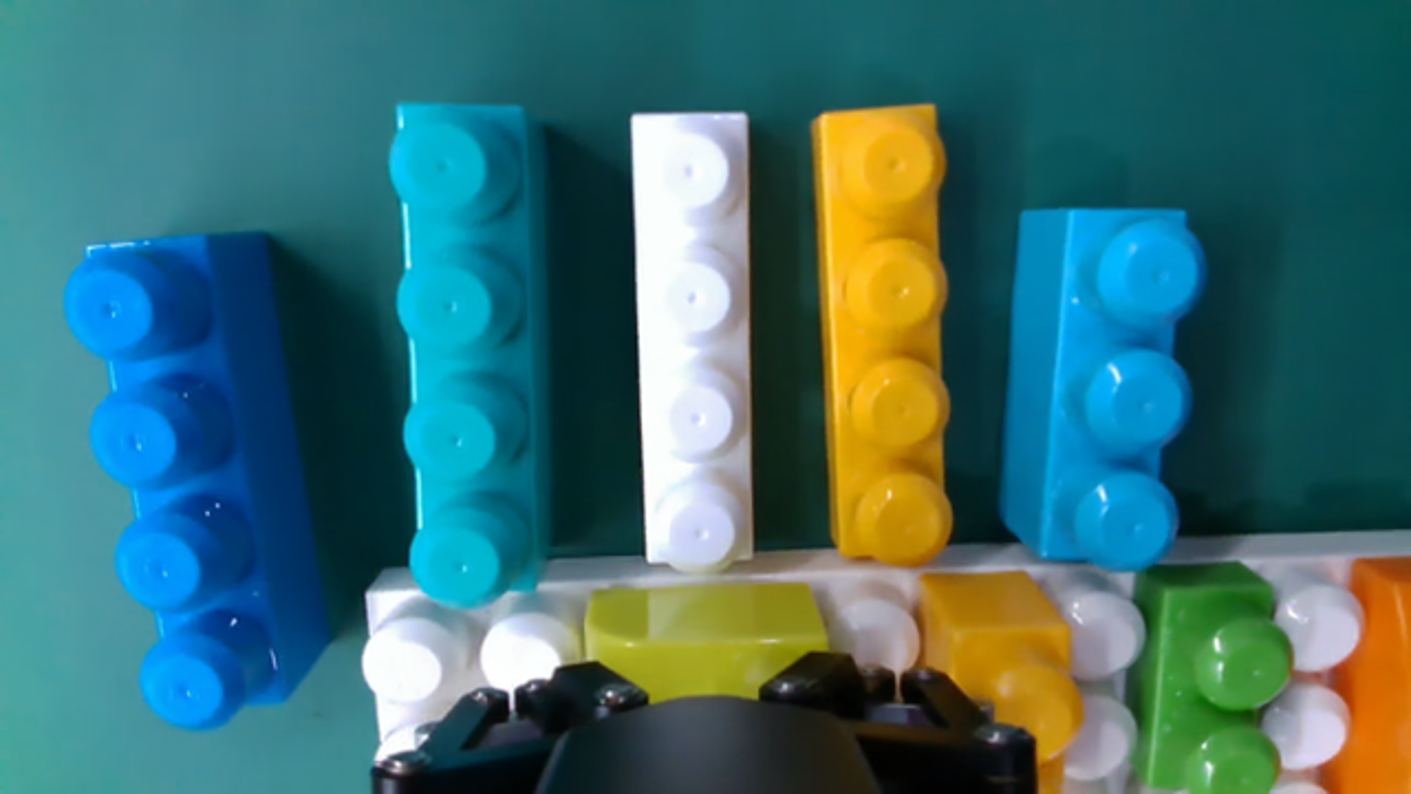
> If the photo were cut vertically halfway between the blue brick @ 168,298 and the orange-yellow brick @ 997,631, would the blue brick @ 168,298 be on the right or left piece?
left
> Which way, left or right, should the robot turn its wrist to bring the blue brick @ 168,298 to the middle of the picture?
left
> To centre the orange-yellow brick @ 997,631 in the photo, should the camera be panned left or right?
right
